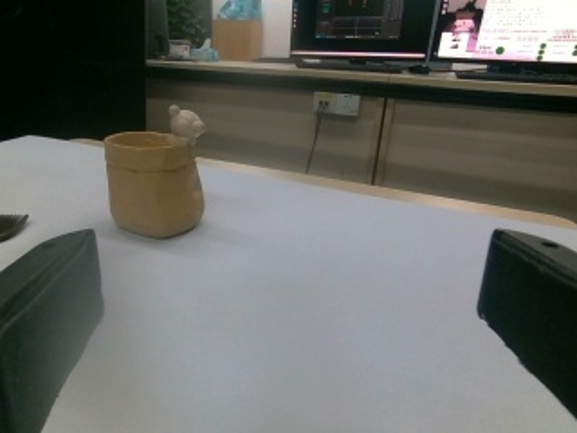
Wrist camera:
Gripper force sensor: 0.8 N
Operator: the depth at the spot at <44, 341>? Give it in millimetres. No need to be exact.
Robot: Depth: 62 mm.
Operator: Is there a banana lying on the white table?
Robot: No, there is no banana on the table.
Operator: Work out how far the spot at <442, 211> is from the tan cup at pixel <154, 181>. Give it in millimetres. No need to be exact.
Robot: About 285 mm.
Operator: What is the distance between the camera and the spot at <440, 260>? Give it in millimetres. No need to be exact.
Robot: The depth is 323 mm.
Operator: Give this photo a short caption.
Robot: Tan pot on a white table
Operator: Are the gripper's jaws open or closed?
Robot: The gripper's jaws are open, with a wide gap between them.
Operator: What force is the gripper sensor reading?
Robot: 0.8 N
